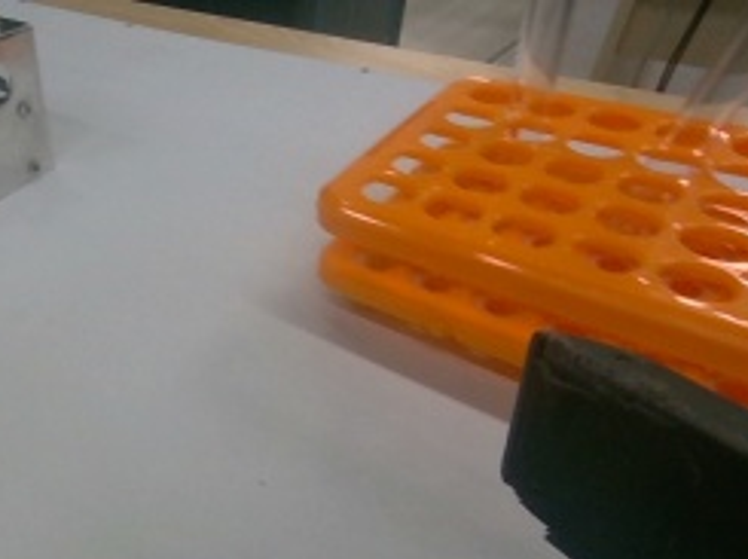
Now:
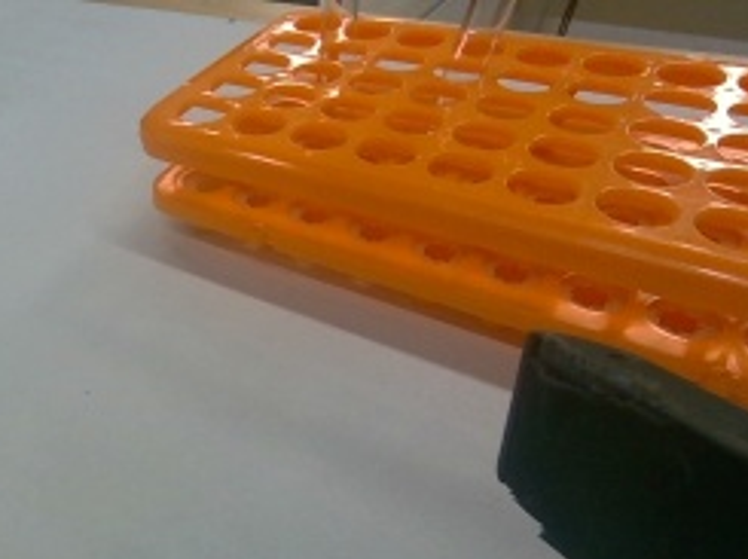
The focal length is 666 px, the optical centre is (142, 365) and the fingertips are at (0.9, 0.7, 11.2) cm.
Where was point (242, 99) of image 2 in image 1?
[419, 174]
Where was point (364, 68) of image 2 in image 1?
[551, 150]
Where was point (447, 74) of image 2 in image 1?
[649, 163]
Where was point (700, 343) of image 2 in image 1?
out of view
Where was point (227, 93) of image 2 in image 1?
[403, 167]
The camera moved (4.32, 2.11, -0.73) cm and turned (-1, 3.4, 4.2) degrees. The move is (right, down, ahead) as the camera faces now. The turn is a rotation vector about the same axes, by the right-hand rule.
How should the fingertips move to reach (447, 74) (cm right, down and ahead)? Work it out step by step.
Same point in image 1: (649, 163)
Lens distortion: small
Corrected for the turn = (649, 163) rotated by (1, -3.4, -4.2) degrees = (576, 125)
Disparity in x = 576 − 447 = 129 px
Pixels from centre = 576 − 142 = 434 px
Depth = (focal length × move right − pixels from centre × move ahead) ÷ disparity = (666 × 4.32 − 434 × (-0.73)) ÷ 129 = (2877.12 − (-316.82)) ÷ 129 = 3193.94 ÷ 129 = 24.8 cm
Right of the camera ≈ 11.5 cm
Down from the camera ≈ -10.9 cm
Offset = (right, down, depth) − fingertips = (11.5, -10.9, 24.8) − (0.9, 0.7, 11.2) = (10.6, -11.6, 13.6) cm
Between the fingers? no
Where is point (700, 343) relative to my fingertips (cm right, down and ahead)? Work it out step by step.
Same point in image 1: out of view, so can't triangulate
Depth by eye ≈ 17.0 cm
Right of the camera ≈ 14.4 cm
Down from the camera ≈ -0.6 cm
Offset = (right, down, depth) − fingertips = (14.4, -0.6, 17.0) − (0.9, 0.7, 11.2) = (13.5, -1.3, 5.8) cm
Between the fingers? no
